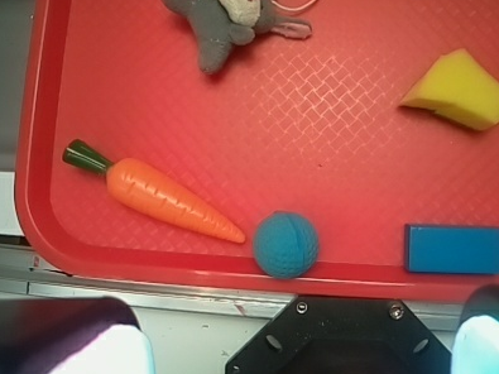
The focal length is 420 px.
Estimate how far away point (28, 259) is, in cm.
28.7
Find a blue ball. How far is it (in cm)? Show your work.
Pixel: (286, 245)
Opposite edges: (285, 212), (285, 278)
Apparent span = 278 - 212 = 66 px
True span ≈ 4.0 cm
Depth = focal length · true span / apparent span = 420 · 4.0 / 66 = 25.5 cm
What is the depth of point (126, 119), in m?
0.288
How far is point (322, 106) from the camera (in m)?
0.286
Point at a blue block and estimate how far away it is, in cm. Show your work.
Pixel: (454, 250)
Opposite edges: (455, 225), (455, 273)
Apparent span = 273 - 225 = 48 px
True span ≈ 3.1 cm
Depth = focal length · true span / apparent span = 420 · 3.1 / 48 = 27.1 cm
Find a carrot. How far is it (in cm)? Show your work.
Pixel: (157, 196)
Opposite edges: (65, 149), (244, 239)
Apparent span = √((244 - 65)² + (239 - 149)²) = 200 px
True span ≈ 13.1 cm
Depth = focal length · true span / apparent span = 420 · 13.1 / 200 = 27.5 cm
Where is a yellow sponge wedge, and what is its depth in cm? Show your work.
Pixel: (459, 94)
Opposite edges: (427, 72), (490, 126)
Apparent span = √((490 - 427)² + (126 - 72)²) = 83 px
True span ≈ 5.5 cm
Depth = focal length · true span / apparent span = 420 · 5.5 / 83 = 27.8 cm
